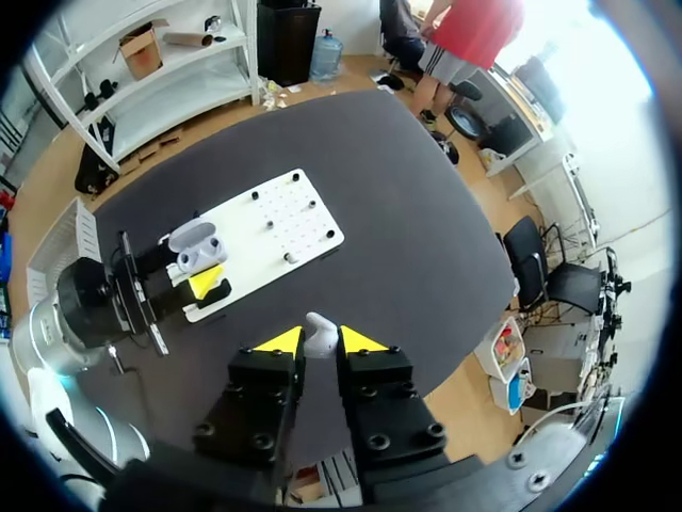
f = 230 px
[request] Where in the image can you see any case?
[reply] [196, 248]
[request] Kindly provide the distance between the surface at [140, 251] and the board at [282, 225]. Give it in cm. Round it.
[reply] about 29 centimetres
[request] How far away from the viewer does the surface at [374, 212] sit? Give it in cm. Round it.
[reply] about 41 centimetres
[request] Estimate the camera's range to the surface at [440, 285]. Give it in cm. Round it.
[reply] about 40 centimetres
